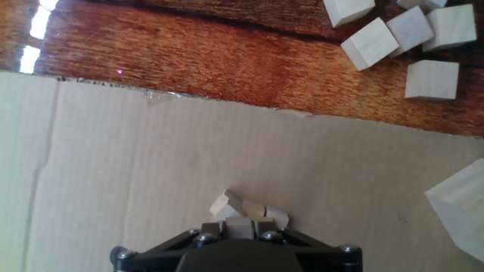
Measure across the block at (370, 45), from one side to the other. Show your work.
Physical size: about 3.0 cm
Edges: (360, 30), (380, 60)
Apparent size = sqrt((380 - 360)^2 + (60 - 30)^2) = 36 px
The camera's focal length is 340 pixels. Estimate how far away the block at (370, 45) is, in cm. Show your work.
Distance from the camera = focal length * physical size / apparent size = 340 * 3.0 / 36 = 28.3 cm
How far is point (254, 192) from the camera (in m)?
0.314
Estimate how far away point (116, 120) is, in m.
0.316
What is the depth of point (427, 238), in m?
0.314
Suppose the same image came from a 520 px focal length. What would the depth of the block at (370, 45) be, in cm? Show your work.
Distance from the camera = focal length * physical size / apparent size = 520 * 3.0 / 36 = 43.3 cm
